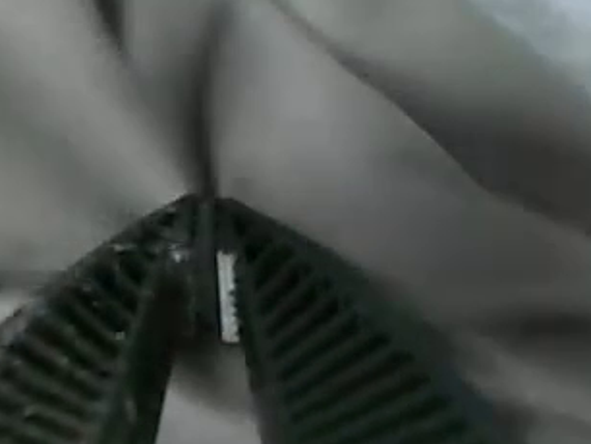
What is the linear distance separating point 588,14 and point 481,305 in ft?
0.146

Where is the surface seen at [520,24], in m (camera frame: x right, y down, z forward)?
(0.032, -0.029, 0.127)

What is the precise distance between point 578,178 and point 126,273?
6.4 centimetres

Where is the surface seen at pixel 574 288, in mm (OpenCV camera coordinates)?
(39, 9, 129)

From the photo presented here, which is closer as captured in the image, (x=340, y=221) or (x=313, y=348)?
(x=313, y=348)

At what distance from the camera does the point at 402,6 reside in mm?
115

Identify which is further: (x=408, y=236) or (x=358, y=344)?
(x=408, y=236)

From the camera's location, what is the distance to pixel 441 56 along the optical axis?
117 millimetres

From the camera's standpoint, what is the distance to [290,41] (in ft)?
0.376

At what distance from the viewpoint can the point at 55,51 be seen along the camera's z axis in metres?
0.113

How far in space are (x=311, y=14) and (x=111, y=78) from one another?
0.028 m

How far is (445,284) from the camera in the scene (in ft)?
0.431

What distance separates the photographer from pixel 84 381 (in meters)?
0.096

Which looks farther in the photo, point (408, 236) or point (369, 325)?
point (408, 236)

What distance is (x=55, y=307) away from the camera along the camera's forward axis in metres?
0.105

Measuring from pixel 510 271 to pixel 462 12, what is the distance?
38 millimetres

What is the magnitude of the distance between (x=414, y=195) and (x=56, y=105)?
5.1 cm

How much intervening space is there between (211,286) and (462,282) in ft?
0.120

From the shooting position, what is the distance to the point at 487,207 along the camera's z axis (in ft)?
0.411

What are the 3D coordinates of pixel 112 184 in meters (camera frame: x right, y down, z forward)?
(-0.027, -0.005, 0.126)

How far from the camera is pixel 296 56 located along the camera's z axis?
0.115 metres
